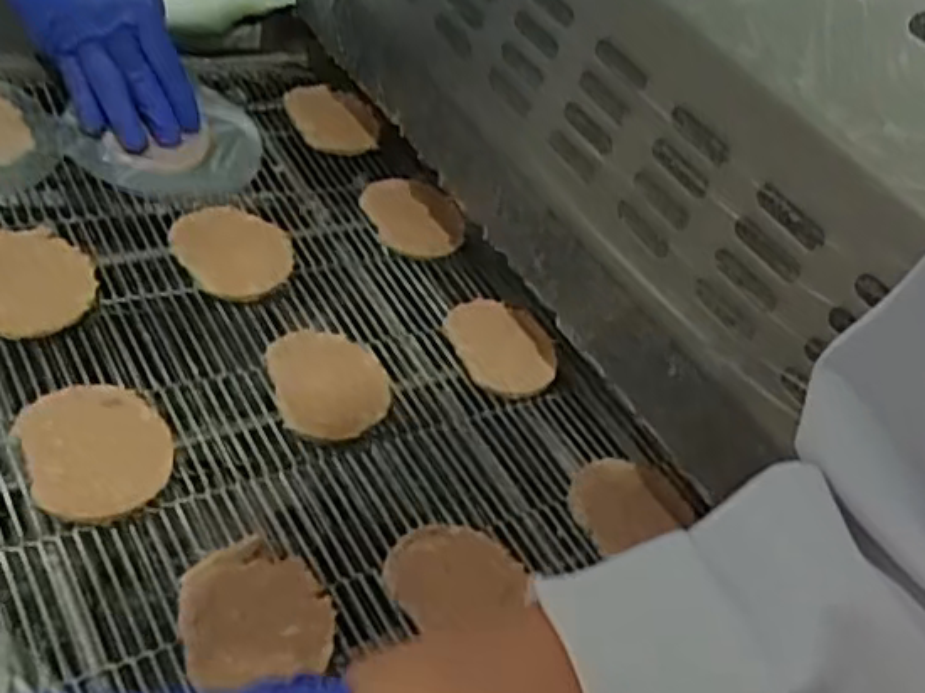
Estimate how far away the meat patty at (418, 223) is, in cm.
62.5
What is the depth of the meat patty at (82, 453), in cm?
43.9
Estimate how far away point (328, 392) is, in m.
0.50
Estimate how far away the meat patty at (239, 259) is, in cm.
55.6
